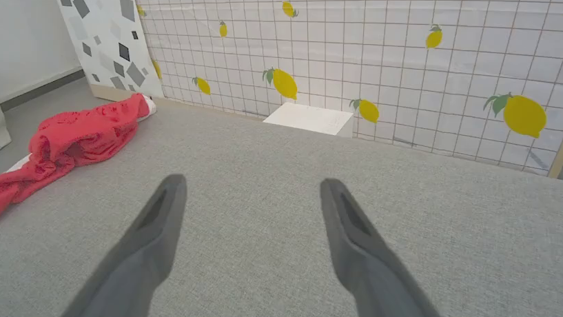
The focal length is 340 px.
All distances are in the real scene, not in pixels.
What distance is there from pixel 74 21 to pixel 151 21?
52.2 centimetres

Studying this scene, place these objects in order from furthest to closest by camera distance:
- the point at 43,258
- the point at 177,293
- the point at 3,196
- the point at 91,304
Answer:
the point at 3,196 → the point at 43,258 → the point at 177,293 → the point at 91,304

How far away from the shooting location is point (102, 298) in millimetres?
64

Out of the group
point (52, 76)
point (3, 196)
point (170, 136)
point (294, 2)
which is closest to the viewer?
point (3, 196)

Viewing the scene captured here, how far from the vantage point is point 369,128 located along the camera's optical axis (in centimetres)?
98.5

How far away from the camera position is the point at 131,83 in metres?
1.428

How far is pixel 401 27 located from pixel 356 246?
32.69 inches

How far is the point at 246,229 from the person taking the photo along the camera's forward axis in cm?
31.5

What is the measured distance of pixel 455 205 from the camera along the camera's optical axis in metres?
0.337

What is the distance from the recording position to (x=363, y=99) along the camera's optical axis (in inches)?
37.19

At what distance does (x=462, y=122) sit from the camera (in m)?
0.859

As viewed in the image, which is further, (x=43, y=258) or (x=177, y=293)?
(x=43, y=258)

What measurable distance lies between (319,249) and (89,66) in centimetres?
164.1

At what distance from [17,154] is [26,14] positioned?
0.861 m

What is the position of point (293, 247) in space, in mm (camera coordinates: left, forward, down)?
(-11, 295, 76)

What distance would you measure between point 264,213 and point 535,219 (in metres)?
0.235

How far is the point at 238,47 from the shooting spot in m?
1.049

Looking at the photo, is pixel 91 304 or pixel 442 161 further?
pixel 442 161

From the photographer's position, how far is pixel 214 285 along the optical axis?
0.267 m

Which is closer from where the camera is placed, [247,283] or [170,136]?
[247,283]

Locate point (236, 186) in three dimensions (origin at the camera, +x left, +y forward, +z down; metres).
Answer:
(0.049, 0.371, 0.031)

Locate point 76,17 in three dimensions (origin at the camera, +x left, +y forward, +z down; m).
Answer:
(0.893, 1.376, -0.618)

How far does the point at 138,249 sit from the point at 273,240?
23.1cm
